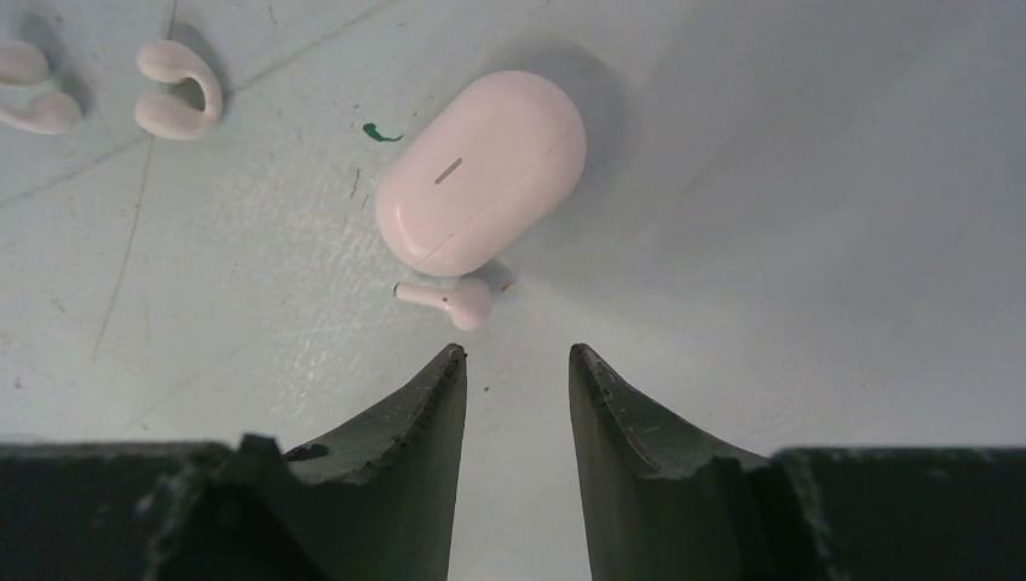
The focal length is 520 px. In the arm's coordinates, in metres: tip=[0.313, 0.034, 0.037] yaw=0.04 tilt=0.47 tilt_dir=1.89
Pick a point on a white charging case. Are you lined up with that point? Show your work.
White charging case: at (489, 168)
Going straight down, the gripper lands at: (529, 303)
Error right in the image ≈ -0.007 m
Error up in the image ≈ 0.051 m
Image right, in the arm's axes = (cos(yaw), sin(yaw)) = (cos(0.04), sin(0.04)) = (0.999, 0.040)
Image up, in the arm's axes = (-sin(yaw), cos(yaw)) = (-0.040, 0.999)
Move = error right × image right + error up × image up = -0.007 × (0.999, 0.040) + 0.051 × (-0.040, 0.999) = (-0.009, 0.051) m
Goal = tip + move = (0.313, 0.034) + (-0.009, 0.051) = (0.304, 0.085) m
Distance to move = √((-0.009)² + 0.051²) = 0.052 m
Lined up (within 0.02 m)? 0.052 ≥ 0.02, so no
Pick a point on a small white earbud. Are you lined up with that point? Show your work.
Small white earbud: at (465, 301)
Going straight down, the gripper lands at: (529, 303)
Error right in the image ≈ -0.022 m
Error up in the image ≈ 0.002 m
Image right, in the arm's axes = (cos(yaw), sin(yaw)) = (cos(0.04), sin(0.04)) = (0.999, 0.040)
Image up, in the arm's axes = (-sin(yaw), cos(yaw)) = (-0.040, 0.999)
Move = error right × image right + error up × image up = -0.022 × (0.999, 0.040) + 0.002 × (-0.040, 0.999) = (-0.022, 0.001) m
Goal = tip + move = (0.313, 0.034) + (-0.022, 0.001) = (0.291, 0.035) m
Distance to move = √((-0.022)² + 0.001²) = 0.022 m
Lined up (within 0.02 m)? 0.022 ≥ 0.02, so no
